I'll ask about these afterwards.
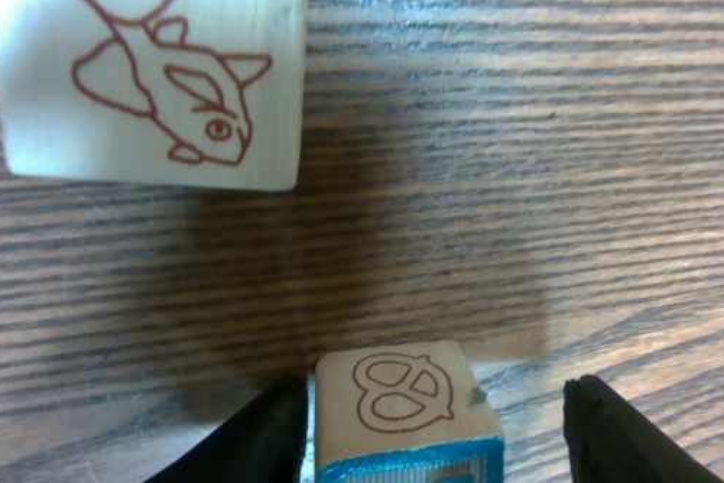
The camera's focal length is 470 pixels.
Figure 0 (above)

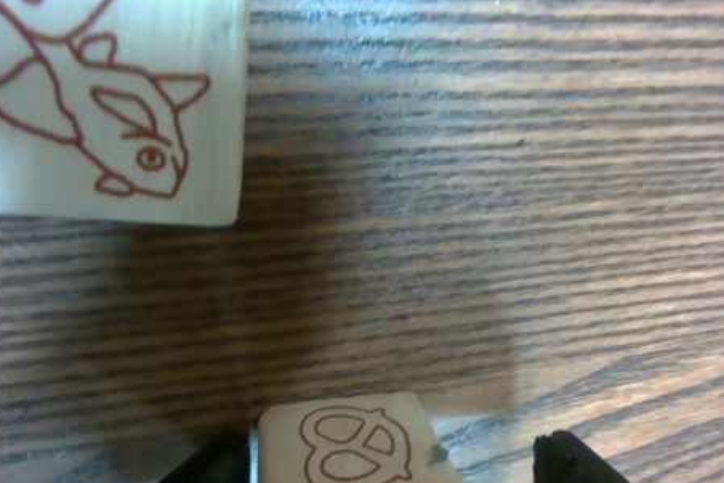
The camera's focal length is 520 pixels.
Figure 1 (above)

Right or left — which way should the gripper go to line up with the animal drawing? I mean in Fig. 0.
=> left
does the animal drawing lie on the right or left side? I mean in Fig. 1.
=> left
